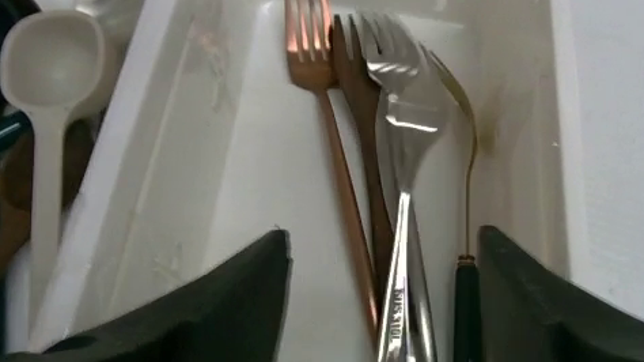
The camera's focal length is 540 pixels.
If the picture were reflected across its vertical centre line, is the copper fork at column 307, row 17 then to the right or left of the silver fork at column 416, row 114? right
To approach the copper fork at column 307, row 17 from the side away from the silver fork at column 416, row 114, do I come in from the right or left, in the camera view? left
